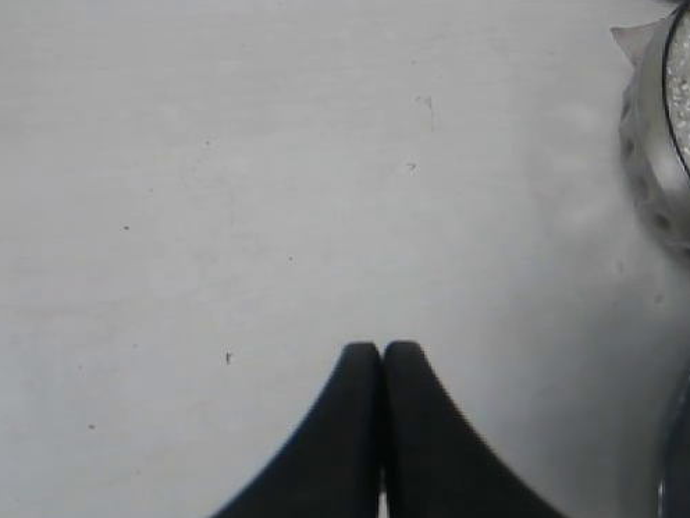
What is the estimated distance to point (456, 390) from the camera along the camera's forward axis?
277mm

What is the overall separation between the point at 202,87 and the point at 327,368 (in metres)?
0.13

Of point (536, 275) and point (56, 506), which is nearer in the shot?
point (56, 506)

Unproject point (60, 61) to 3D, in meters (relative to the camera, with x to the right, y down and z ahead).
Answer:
(-0.113, -0.078, 0.274)

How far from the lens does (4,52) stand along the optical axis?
270 mm

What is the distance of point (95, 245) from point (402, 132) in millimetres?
135

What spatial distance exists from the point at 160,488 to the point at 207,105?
147mm

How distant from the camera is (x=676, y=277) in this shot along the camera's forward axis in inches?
12.41

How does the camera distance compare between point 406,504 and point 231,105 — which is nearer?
point 406,504

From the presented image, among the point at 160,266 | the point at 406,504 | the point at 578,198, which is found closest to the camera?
the point at 406,504

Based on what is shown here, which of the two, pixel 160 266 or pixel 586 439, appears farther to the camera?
pixel 586 439

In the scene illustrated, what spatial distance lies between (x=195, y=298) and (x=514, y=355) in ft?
0.43

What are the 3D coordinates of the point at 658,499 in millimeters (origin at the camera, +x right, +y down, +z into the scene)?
(123, 93, 272)

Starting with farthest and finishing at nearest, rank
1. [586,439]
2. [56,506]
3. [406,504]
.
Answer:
[586,439], [56,506], [406,504]

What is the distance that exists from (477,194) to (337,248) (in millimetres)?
71

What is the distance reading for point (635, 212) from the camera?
319mm

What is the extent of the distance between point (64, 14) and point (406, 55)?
0.480ft

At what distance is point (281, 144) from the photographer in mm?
287

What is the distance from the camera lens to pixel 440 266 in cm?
28.9

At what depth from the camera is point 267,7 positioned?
302mm

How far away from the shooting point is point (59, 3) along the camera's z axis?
0.28 m

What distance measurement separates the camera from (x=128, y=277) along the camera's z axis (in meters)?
0.26

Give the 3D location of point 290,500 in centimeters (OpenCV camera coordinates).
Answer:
(-0.6, 2.5, 7.3)
